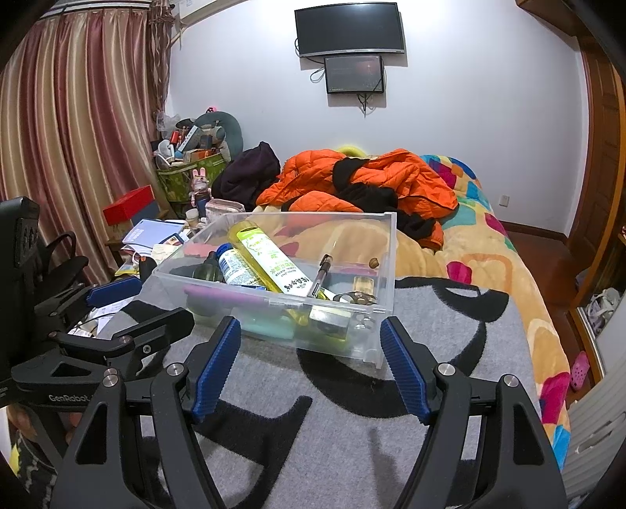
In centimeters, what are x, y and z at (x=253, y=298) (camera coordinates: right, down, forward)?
(-4.5, 3.2, 19.6)

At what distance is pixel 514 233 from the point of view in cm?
148.6

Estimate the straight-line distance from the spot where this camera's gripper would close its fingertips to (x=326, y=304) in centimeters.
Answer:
4.3

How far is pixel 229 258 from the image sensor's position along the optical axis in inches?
12.33

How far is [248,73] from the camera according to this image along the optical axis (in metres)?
1.455

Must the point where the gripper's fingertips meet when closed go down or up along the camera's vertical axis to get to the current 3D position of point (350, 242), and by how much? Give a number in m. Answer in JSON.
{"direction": "up", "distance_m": 0.059}

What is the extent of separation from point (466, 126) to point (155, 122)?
2548 mm

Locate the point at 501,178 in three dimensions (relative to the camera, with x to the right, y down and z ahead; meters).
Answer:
(1.517, -0.636, 1.363)

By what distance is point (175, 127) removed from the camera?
168.2 centimetres

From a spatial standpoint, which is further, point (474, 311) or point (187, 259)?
point (187, 259)

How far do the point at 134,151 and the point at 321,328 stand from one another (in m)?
2.004

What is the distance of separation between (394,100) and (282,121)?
85.9 centimetres

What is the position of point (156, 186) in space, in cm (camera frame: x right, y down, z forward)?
(-127.5, -61.5, 167.5)

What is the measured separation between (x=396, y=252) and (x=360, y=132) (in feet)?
4.705

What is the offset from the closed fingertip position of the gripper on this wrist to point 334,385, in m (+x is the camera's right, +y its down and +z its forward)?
(0.021, 0.072, 0.060)

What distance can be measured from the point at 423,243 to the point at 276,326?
1.720ft

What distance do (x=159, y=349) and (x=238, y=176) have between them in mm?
1019

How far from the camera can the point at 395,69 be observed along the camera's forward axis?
46.89 inches

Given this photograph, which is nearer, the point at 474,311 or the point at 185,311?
the point at 185,311

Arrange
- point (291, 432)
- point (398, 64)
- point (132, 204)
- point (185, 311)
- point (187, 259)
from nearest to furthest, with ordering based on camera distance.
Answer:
point (185, 311) → point (291, 432) → point (187, 259) → point (132, 204) → point (398, 64)

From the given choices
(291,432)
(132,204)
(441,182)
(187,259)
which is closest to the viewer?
(291,432)

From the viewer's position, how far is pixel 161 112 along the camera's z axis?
1.585 m

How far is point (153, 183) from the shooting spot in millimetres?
1640

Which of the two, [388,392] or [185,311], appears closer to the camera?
[185,311]

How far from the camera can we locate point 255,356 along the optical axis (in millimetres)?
222

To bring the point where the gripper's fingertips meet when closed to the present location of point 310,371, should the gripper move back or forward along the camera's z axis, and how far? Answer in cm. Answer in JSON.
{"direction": "forward", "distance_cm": 7.5}

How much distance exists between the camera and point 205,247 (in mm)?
323
